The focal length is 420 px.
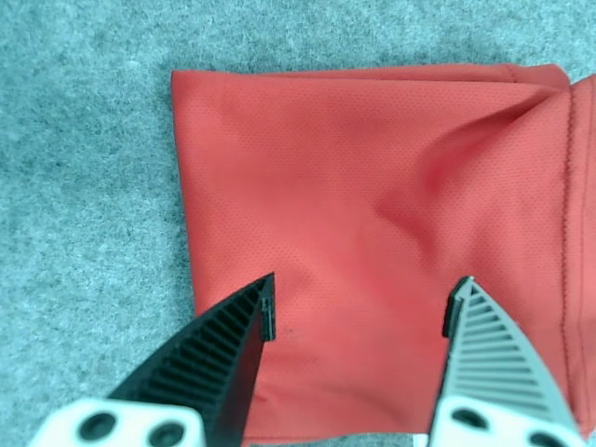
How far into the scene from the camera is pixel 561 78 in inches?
6.14

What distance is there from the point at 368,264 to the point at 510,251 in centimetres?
5.1

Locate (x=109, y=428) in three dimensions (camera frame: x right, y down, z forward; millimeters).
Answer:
(-30, 35, 71)

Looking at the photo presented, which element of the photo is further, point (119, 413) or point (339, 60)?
point (339, 60)

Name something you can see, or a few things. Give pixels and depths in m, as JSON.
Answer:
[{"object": "red shirt", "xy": [372, 157], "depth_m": 0.156}]

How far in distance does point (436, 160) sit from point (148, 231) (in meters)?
0.114

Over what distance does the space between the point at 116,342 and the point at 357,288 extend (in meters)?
0.100

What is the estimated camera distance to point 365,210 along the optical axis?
0.162 metres

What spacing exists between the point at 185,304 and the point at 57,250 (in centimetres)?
5.4

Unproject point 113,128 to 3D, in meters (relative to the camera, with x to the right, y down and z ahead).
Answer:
(-0.068, -0.035, 0.162)

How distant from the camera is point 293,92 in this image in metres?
0.152

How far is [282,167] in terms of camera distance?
0.514ft

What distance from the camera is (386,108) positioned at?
0.153m

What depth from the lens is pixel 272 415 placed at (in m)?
0.173

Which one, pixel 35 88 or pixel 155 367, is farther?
pixel 35 88

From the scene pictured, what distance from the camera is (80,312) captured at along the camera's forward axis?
0.171 m

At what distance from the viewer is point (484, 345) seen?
0.301ft
